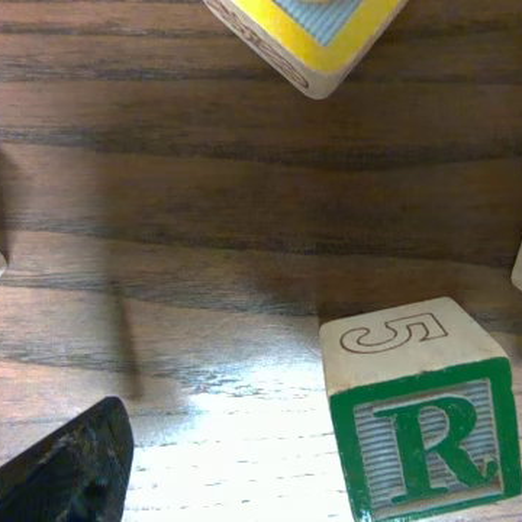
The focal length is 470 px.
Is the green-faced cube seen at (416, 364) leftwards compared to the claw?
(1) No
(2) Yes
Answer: 1
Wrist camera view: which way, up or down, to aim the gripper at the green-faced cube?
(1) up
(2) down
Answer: 1
